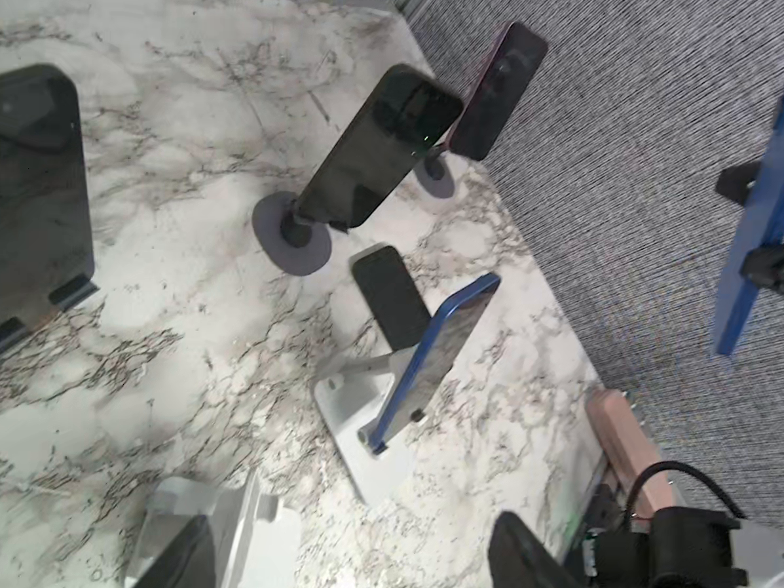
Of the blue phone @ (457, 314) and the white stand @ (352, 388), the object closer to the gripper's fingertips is the blue phone.
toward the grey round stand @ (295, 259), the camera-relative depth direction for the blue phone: farther
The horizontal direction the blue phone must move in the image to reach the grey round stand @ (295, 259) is left.
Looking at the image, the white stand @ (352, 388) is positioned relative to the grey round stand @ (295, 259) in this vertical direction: down.
